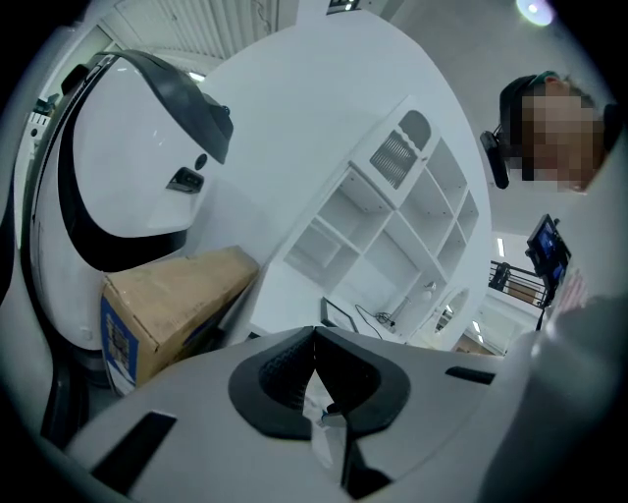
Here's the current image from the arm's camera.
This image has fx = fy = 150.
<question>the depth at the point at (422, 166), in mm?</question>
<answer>approx. 562 mm</answer>
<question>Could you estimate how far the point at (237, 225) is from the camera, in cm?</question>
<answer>approx. 70.4 cm</answer>
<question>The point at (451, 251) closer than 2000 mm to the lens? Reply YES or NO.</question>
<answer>YES</answer>
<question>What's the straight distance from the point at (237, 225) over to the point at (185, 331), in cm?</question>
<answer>approx. 59.6 cm</answer>
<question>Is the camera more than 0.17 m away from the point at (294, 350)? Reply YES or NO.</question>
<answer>NO</answer>
